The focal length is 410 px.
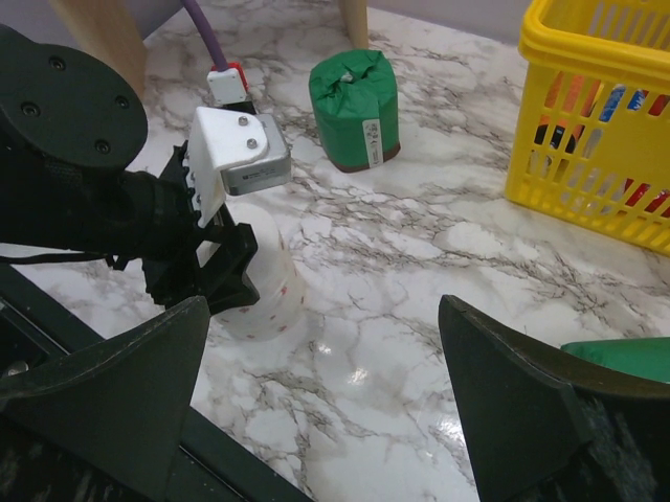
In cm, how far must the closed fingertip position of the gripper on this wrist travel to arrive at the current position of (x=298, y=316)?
32.8

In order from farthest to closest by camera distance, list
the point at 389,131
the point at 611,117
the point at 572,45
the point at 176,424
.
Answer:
1. the point at 389,131
2. the point at 611,117
3. the point at 572,45
4. the point at 176,424

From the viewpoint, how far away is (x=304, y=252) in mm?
516

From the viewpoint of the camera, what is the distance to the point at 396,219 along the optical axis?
0.524 metres

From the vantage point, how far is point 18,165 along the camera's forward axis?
169 mm

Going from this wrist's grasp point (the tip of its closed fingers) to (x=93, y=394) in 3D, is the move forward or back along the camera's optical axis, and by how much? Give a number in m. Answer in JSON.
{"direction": "back", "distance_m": 0.070}

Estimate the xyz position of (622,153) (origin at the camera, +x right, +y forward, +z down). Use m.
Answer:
(0.256, 0.365, -0.090)

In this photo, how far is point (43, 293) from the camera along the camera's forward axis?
21.06 inches

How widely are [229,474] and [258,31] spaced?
722mm

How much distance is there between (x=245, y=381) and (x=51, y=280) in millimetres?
313

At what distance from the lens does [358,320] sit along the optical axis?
465 millimetres

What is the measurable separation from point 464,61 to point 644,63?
0.412 metres

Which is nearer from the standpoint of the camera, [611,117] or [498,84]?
[611,117]

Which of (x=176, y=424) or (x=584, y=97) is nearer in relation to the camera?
(x=176, y=424)

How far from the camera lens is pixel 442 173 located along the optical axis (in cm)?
55.1

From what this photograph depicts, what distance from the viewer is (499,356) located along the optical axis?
0.094 metres

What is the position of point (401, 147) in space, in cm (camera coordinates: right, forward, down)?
(9.0, 58.1, -14.9)

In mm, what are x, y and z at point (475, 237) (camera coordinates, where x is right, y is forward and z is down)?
(168, 499, -19)

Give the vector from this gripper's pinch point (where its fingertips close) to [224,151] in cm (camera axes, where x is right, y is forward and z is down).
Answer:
(-5.6, 7.4, -7.5)

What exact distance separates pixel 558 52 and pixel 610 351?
9.31 inches

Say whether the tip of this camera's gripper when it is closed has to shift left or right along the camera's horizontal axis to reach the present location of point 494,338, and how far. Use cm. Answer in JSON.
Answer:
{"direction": "right", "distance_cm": 4.5}

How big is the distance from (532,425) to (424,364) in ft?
1.210

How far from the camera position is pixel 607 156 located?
37.7 cm

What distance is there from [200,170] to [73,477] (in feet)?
0.643

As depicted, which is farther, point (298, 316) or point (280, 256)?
point (298, 316)

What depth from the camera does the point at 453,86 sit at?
2.064ft

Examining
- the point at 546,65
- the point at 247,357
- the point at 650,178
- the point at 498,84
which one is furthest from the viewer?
the point at 498,84
